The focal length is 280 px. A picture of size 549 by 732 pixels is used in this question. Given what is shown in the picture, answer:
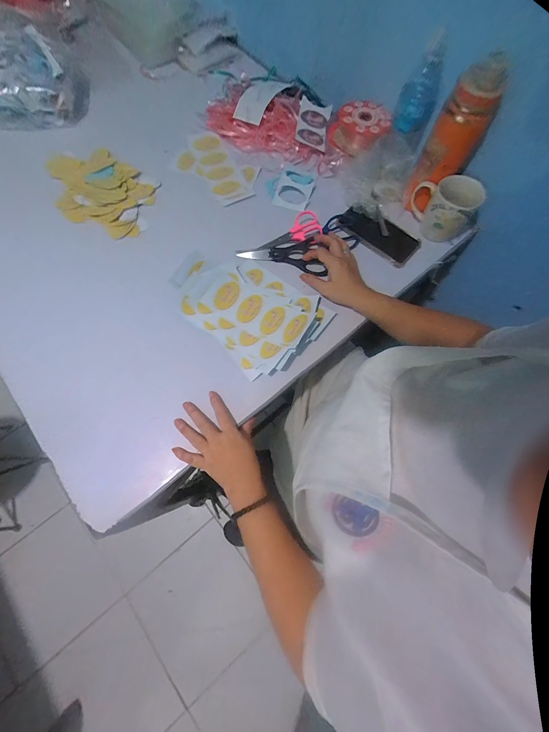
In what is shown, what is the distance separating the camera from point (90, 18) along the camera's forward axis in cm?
77.2

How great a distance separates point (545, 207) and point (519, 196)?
0.181 feet

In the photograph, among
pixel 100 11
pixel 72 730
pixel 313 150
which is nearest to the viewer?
pixel 313 150

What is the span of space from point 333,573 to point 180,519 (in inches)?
41.28

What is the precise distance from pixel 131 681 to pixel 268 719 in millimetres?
495

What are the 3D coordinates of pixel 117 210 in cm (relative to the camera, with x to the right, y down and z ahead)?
(-33.6, -33.2, 60.4)

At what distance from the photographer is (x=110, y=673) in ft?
3.243

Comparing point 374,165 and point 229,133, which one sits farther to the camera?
point 229,133

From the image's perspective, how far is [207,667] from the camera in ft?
3.163

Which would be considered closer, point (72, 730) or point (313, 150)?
point (313, 150)

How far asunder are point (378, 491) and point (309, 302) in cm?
36.1

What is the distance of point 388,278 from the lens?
2.095 ft

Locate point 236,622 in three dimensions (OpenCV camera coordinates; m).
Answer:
(-0.140, 0.942, 1.035)

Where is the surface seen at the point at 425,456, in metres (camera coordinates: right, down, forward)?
(0.136, 0.081, 0.254)

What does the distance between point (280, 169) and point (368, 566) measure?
2.434 feet

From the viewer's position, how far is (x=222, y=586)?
42.31 inches

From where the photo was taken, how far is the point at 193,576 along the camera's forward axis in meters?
1.060

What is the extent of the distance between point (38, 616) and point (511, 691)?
1460 mm

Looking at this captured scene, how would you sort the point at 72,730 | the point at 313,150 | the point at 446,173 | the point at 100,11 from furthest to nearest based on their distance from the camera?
the point at 72,730 > the point at 100,11 > the point at 313,150 > the point at 446,173

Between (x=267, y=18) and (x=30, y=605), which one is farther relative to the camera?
(x=30, y=605)

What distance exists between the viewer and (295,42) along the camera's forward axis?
2.259 ft

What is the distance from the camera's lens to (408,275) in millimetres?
623

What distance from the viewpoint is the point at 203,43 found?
73.0 cm
